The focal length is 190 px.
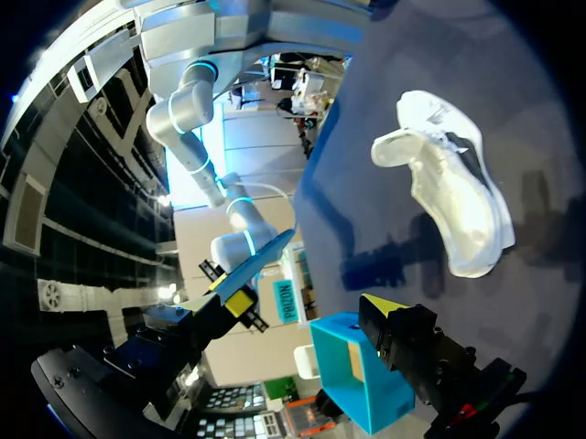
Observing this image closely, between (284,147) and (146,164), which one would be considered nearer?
(284,147)

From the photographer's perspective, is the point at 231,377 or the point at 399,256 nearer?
the point at 399,256

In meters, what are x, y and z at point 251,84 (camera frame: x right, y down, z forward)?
(-0.611, -2.140, 2.360)

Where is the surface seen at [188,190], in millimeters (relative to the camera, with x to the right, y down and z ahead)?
(-1137, -370, 1902)

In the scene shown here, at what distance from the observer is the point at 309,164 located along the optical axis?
823 mm

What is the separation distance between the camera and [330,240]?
2.384ft

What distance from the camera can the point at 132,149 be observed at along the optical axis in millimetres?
3780

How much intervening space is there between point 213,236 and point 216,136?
1.117 m

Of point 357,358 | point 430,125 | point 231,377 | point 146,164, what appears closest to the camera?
point 430,125

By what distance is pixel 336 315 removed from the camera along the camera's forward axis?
63.4 cm

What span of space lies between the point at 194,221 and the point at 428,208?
2.278 m

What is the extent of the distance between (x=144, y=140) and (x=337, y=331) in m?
6.363

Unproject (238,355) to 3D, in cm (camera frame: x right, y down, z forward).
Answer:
(-67.5, 168.2, 200.2)

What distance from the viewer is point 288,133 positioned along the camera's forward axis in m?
2.675

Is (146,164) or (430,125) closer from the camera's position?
(430,125)

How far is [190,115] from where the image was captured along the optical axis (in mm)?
376

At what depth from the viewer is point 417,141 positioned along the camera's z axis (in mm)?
168

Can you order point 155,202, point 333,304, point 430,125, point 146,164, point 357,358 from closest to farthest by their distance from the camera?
point 430,125, point 357,358, point 333,304, point 146,164, point 155,202

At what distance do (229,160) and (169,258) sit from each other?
479.7cm

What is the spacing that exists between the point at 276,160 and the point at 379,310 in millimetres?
2619

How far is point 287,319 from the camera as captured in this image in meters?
1.641

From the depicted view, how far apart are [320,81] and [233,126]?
54.14 inches

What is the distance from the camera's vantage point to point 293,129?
2.715 metres
